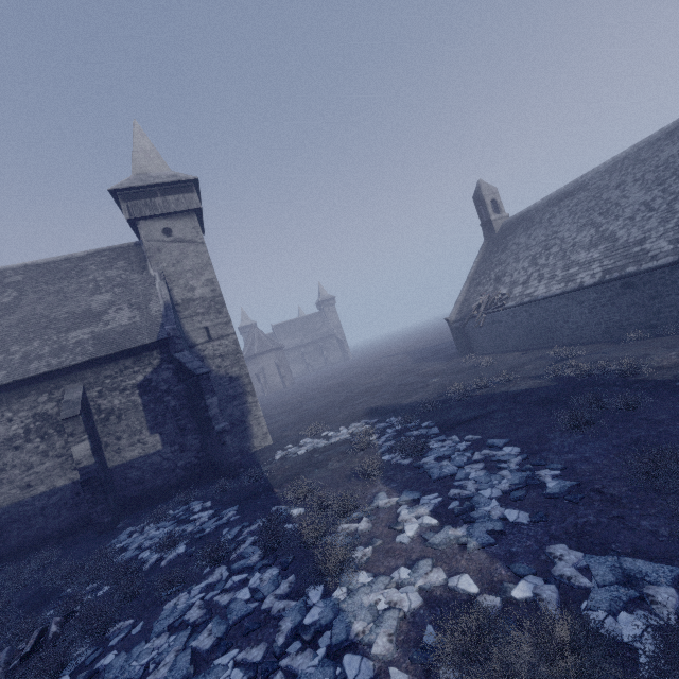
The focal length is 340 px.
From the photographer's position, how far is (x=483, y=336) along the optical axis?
24359 mm

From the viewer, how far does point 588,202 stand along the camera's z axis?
1953 centimetres

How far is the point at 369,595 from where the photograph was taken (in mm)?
5395

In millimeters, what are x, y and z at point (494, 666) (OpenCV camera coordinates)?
(1598, 3365, 3490)

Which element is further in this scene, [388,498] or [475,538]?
[388,498]

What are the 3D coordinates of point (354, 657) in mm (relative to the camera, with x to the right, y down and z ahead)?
(201, 4150, 4434)

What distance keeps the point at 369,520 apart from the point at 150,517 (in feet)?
30.2

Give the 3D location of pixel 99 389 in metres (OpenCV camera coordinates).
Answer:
(-10.49, 2.20, 14.82)

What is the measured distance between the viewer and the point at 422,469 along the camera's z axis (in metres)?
9.32

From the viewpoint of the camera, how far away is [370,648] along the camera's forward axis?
458cm

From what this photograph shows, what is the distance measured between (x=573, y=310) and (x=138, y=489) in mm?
22660

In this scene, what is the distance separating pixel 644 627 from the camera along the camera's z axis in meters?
3.63

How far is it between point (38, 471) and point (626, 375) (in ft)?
73.0

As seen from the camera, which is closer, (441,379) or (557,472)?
(557,472)

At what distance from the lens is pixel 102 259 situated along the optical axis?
720 inches

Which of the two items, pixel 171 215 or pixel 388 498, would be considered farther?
pixel 171 215

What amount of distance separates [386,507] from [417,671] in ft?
12.9

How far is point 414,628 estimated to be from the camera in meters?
4.66

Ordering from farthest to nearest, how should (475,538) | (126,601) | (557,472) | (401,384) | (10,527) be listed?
1. (401,384)
2. (10,527)
3. (126,601)
4. (557,472)
5. (475,538)

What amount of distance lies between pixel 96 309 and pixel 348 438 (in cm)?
1353

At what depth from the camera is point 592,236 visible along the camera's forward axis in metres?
17.8

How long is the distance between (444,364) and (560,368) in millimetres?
12505

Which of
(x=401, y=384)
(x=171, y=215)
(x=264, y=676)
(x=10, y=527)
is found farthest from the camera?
(x=401, y=384)
